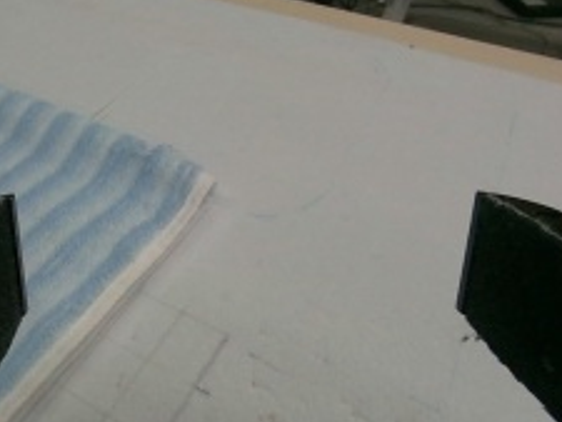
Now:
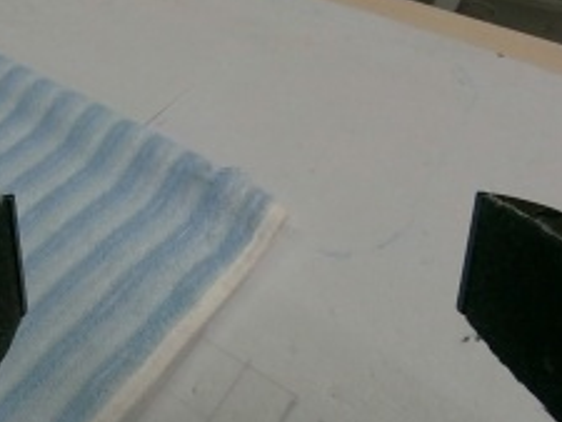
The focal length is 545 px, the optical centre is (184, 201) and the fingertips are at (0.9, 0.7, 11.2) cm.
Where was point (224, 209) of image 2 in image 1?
[158, 181]
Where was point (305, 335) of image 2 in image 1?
[236, 283]
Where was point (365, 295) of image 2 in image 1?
[290, 248]
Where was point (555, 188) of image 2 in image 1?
[461, 154]
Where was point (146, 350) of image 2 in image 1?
[87, 301]
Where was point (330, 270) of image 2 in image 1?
[257, 228]
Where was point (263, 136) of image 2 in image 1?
[195, 120]
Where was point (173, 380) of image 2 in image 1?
[114, 327]
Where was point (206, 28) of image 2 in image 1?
[145, 36]
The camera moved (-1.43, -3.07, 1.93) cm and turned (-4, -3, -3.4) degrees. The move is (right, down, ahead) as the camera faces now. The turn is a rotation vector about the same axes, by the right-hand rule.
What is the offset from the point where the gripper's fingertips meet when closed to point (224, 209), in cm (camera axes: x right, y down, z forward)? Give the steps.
In image 1: (158, 181)
Lens distortion: small
Without the rotation = (158, 181) rotated by (4, 3, 3.4) degrees = (189, 142)
Shift in y = 142 − 209 = -67 px
Pixels from centre = 142 − 201 = -59 px
Depth = (focal length × move down − pixels from centre × move ahead) ÷ shift = (545 × (-3.07) − (-59) × 1.93) ÷ (-67) = (-1673.15 − (-113.87)) ÷ (-67) = -1559.28 ÷ (-67) = 23.3 cm
Right of the camera = (x − centre x) × depth ÷ focal length = (224 − 184) × 23.3 ÷ 545 = 1.7 cm
Down from the camera = (y − centre y) × depth ÷ focal length = (209 − 201) × 23.3 ÷ 545 = 0.3 cm
Offset = (right, down, depth) − fingertips = (1.7, 0.3, 23.3) − (0.9, 0.7, 11.2) = (0.8, -0.4, 12.1) cm
Is that point where the fingertips would close? no
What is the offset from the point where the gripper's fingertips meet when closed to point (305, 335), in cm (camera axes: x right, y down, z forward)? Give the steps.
In image 1: (236, 283)
Lens distortion: small
Without the rotation = (236, 283) rotated by (4, 3, 3.4) degrees = (261, 249)
Shift in y = 249 − 335 = -86 px
Pixels from centre = 249 − 201 = 48 px
Depth = (focal length × move down − pixels from centre × move ahead) ÷ shift = (545 × (-3.07) − 48 × 1.93) ÷ (-86) = (-1673.15 − 92.64) ÷ (-86) = -1765.79 ÷ (-86) = 20.5 cm
Right of the camera = (x − centre x) × depth ÷ focal length = (305 − 184) × 20.5 ÷ 545 = 4.6 cm
Down from the camera = (y − centre y) × depth ÷ focal length = (335 − 201) × 20.5 ÷ 545 = 5.0 cm
Offset = (right, down, depth) − fingertips = (4.6, 5.0, 20.5) − (0.9, 0.7, 11.2) = (3.7, 4.3, 9.3) cm
Is that point where the fingertips would close? no
